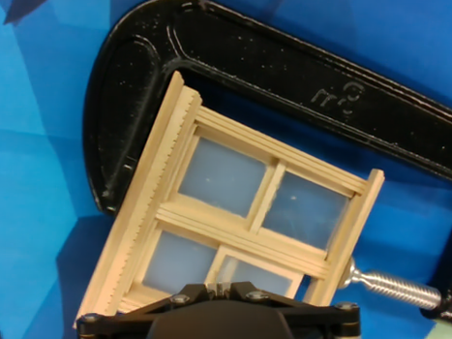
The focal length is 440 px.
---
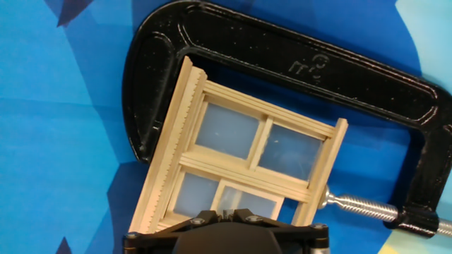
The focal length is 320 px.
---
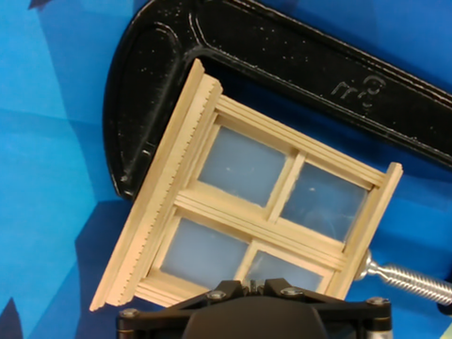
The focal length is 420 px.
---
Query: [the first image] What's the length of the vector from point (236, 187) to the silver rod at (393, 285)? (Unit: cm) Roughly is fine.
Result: About 12 centimeters.
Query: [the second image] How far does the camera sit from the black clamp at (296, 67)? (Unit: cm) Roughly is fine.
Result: Maybe 27 centimeters.
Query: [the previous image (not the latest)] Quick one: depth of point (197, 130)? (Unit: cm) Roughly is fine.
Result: Point (197, 130) sits about 28 centimeters away.
